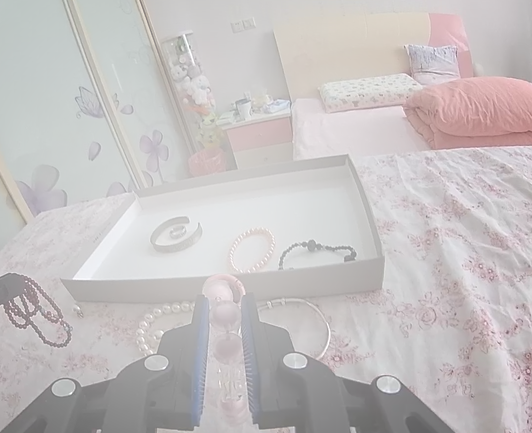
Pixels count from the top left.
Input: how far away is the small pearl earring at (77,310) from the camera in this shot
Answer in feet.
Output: 0.9 ft
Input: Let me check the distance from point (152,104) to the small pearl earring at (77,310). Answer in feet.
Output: 6.4 ft
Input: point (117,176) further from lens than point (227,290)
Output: Yes
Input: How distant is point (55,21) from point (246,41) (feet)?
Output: 4.4 ft
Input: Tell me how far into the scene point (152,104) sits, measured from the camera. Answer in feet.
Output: 6.3 ft
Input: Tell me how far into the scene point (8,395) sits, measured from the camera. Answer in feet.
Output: 0.6 ft
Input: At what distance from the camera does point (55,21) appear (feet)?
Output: 3.3 ft
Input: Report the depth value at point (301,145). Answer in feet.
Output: 4.6 ft
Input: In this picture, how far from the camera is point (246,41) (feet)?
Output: 6.5 ft
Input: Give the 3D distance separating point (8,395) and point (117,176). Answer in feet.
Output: 4.9 ft
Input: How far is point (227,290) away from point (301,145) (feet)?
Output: 4.4 ft
